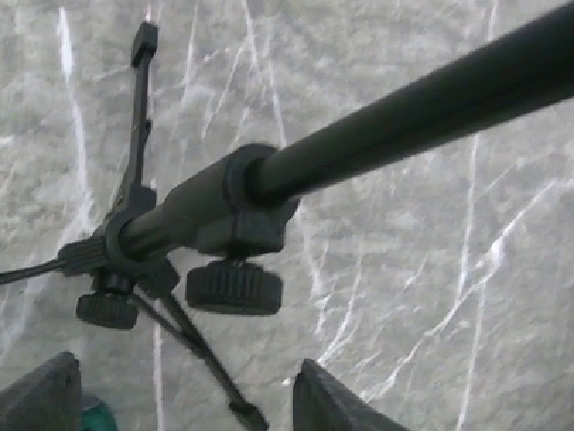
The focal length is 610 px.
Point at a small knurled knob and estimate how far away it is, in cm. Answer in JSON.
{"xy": [232, 286], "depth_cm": 13.4}
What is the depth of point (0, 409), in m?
0.105
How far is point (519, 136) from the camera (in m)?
0.403
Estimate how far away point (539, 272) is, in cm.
40.3
